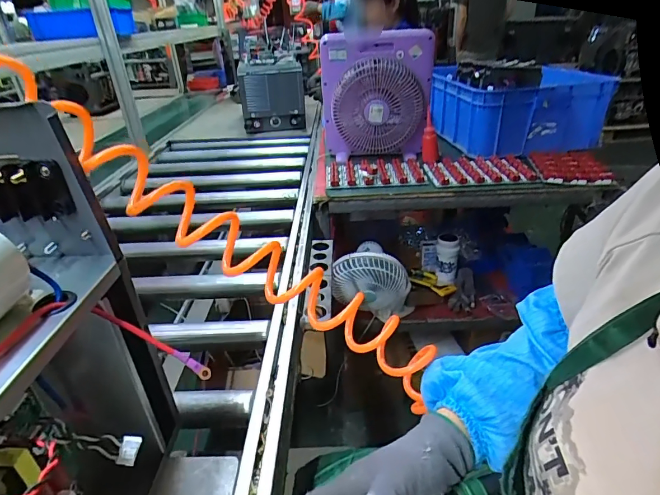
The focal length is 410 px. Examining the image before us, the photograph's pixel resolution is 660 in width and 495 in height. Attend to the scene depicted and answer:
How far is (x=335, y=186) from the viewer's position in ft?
3.525

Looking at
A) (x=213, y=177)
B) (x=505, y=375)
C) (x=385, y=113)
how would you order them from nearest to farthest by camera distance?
(x=505, y=375)
(x=385, y=113)
(x=213, y=177)

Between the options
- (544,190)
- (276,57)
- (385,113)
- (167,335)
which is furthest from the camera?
(276,57)

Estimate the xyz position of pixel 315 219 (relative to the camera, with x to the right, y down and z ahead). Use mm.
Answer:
(-38, -72, 1077)

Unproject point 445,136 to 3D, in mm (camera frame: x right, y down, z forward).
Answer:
(370, -353, 1322)

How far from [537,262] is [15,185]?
1.313 m

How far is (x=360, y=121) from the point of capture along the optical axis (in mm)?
1163

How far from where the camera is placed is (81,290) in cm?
38.9

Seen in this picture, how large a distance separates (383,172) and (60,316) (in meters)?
0.898

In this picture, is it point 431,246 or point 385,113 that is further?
point 431,246

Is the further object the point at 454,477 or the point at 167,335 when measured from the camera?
the point at 167,335

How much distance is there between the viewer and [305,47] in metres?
2.283

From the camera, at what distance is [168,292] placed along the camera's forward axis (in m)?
0.821

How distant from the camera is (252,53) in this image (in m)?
1.778

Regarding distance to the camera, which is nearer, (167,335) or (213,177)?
(167,335)

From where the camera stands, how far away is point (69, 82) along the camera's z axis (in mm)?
1953

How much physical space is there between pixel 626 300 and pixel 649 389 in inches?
2.09

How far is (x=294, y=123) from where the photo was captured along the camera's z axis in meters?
1.734

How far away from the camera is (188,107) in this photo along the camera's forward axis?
2.545m

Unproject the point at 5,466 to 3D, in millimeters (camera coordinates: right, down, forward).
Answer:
(-211, 143, 270)

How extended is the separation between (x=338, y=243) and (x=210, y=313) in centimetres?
59.0

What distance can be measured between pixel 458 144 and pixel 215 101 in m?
1.279

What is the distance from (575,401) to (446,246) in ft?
3.430
